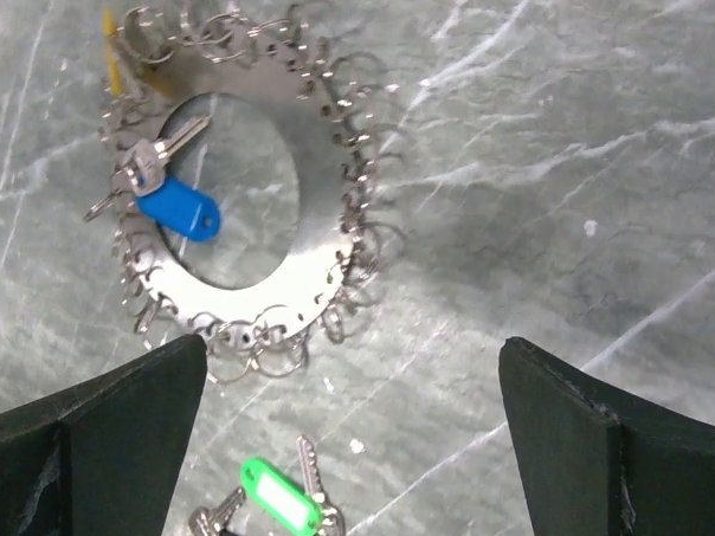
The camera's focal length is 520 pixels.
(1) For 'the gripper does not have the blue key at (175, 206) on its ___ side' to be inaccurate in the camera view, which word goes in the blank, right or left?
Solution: left
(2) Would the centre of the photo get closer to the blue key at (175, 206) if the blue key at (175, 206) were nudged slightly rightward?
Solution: yes
